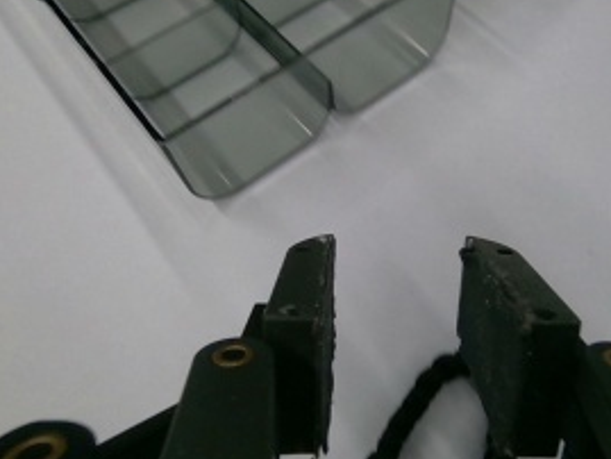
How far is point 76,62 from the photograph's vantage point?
0.748ft

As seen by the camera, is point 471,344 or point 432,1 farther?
point 432,1

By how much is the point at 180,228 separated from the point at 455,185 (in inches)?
4.03

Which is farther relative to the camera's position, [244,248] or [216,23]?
[216,23]

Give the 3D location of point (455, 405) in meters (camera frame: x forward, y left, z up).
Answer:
(0.147, -0.046, -0.054)

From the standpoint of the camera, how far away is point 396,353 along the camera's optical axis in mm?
156

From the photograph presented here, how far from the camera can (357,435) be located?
0.15 meters

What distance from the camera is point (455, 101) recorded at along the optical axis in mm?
198

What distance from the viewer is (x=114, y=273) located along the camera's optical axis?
0.18 metres

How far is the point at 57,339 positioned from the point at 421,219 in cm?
13.0

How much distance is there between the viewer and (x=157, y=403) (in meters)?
0.16

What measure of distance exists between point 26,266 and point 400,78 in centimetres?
15.9

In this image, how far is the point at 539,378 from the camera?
6.8 cm

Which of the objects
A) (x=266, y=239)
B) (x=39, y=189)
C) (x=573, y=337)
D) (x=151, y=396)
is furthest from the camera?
(x=39, y=189)

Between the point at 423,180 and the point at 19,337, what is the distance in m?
0.15

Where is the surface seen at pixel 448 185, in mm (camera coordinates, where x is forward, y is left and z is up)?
(181, -54, 17)

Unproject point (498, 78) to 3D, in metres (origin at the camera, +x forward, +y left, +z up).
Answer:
(0.201, -0.081, 0.063)

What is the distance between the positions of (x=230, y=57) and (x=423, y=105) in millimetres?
85

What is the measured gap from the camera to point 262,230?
181mm

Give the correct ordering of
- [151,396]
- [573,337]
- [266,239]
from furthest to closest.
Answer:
1. [266,239]
2. [151,396]
3. [573,337]

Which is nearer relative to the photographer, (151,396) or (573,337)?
(573,337)

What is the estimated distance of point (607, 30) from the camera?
0.21 meters

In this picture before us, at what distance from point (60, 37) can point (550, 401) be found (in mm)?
250
